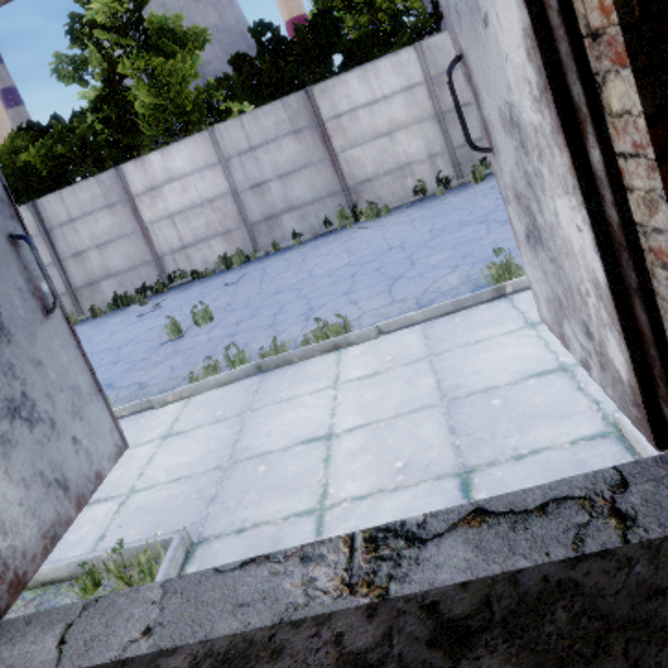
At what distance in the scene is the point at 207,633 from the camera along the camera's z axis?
5.84ft

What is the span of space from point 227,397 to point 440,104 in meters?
10.9

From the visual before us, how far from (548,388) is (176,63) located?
14.5 meters

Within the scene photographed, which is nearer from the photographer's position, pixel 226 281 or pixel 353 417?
pixel 353 417

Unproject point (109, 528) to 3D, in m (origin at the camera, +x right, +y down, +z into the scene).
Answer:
(-1.91, 1.62, 5.11)

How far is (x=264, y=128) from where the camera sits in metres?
15.2

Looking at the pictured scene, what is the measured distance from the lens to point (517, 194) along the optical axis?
2.36 metres

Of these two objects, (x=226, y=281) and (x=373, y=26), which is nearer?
(x=226, y=281)

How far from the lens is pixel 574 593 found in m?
1.50

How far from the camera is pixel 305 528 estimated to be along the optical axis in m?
4.19

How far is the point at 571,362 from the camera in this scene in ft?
16.3

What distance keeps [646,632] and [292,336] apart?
704 centimetres

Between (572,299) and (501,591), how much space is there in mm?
1022

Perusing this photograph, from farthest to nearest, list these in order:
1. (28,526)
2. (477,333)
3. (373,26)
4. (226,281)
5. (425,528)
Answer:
(373,26), (226,281), (477,333), (28,526), (425,528)

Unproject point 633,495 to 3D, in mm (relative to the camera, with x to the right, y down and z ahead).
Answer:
(794, 418, 1709)

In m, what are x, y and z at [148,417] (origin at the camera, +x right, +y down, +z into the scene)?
(-2.29, 1.00, 7.29)

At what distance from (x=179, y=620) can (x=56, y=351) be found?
61.6 inches

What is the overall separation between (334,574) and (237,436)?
13.8 ft

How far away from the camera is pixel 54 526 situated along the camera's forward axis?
257cm

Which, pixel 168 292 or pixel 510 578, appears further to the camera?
pixel 168 292

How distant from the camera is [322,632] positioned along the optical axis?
1646 mm

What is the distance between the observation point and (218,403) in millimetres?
6919

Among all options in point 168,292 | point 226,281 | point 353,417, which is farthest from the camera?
point 168,292
